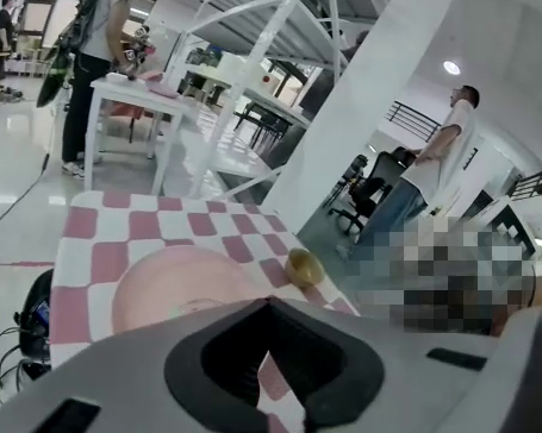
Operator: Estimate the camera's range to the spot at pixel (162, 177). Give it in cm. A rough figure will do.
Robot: approximately 121 cm
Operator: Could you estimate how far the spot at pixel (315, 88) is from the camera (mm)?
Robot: approximately 1258 mm
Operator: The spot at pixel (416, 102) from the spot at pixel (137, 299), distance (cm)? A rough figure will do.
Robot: approximately 715 cm
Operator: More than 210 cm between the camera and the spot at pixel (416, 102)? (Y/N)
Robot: Y
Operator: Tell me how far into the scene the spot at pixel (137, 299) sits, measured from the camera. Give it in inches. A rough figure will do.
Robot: approximately 8 in
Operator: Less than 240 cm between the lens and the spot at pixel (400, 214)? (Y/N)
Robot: Y
